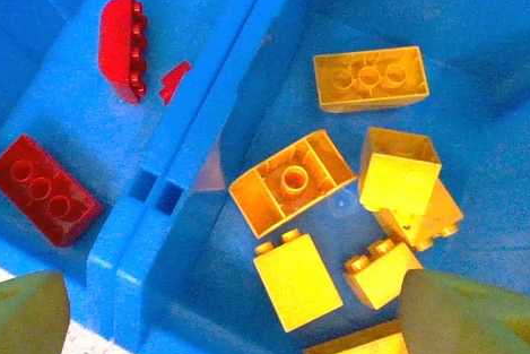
- Gripper-to-yellow lego brick at (304, 294) alignment offset, please. Answer in m.
- right by 0.037 metres / down by 0.099 metres
- Project the fingertip-to-yellow lego brick at (304, 294) vector onto the approach axis: how long is it? Answer in m.
- about 0.092 metres
